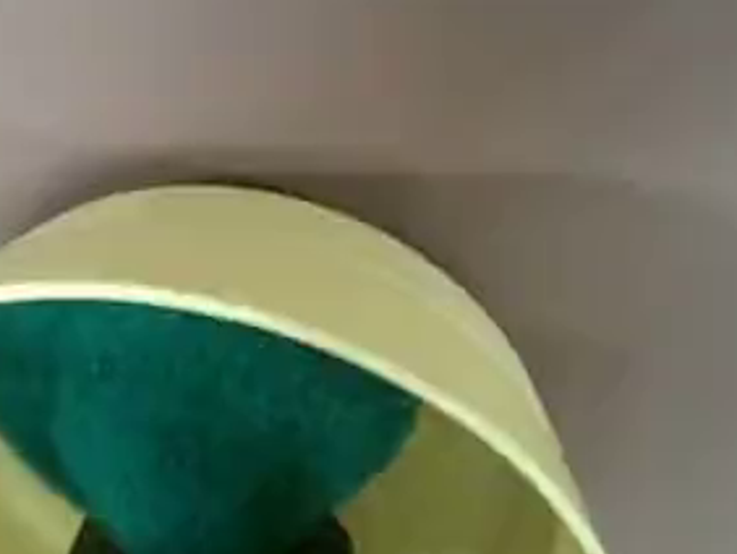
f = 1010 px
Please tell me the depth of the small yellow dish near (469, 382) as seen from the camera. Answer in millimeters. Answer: Looks like 114 millimeters.
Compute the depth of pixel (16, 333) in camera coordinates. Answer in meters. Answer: Pixel (16, 333) sits about 0.126 meters away.
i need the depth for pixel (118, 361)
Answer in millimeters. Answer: Depth: 122 millimeters.
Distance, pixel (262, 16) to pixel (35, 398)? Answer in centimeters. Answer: Roughly 5.7 centimeters.
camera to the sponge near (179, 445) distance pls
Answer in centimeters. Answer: The depth is 12.2 centimeters.
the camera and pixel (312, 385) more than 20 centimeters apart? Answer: No
